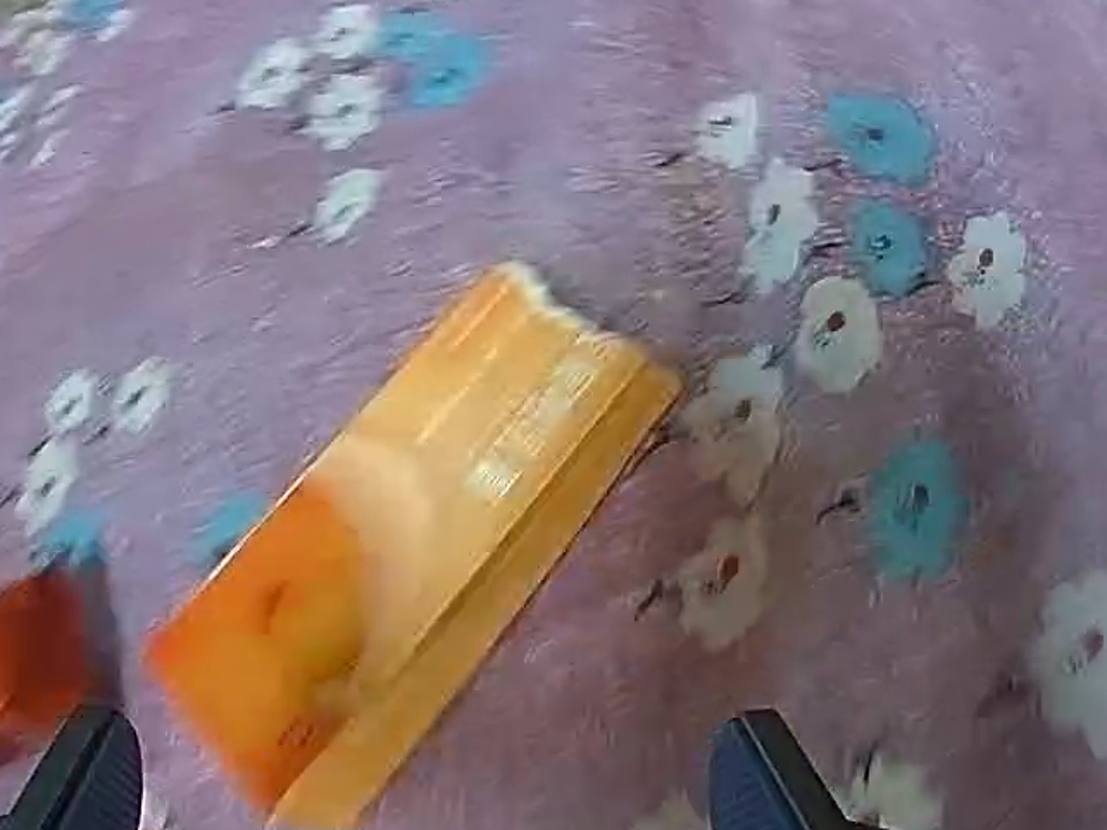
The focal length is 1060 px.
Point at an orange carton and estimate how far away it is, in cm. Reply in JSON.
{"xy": [331, 637], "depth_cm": 17.7}
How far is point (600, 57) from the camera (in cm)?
24.0
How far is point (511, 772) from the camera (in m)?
0.174
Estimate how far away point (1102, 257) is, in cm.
15.5
